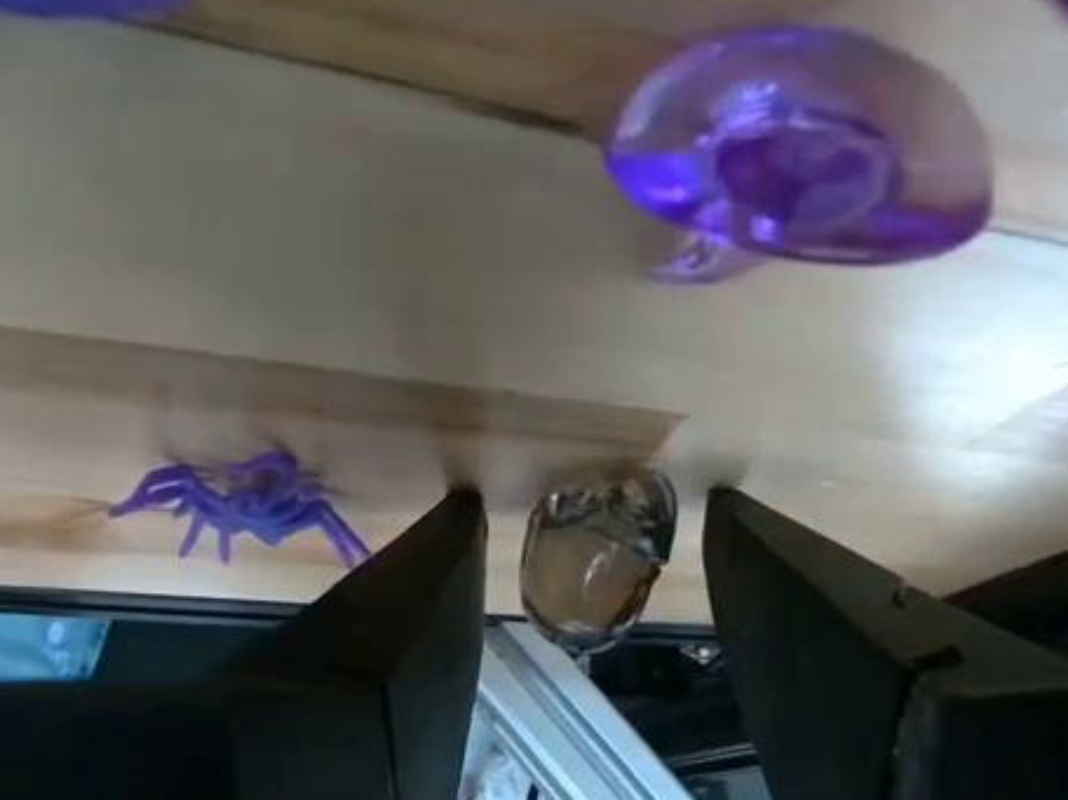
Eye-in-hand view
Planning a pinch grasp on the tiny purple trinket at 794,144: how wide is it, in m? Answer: About 0.025 m.
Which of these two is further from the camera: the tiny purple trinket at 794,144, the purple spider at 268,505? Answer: The purple spider.
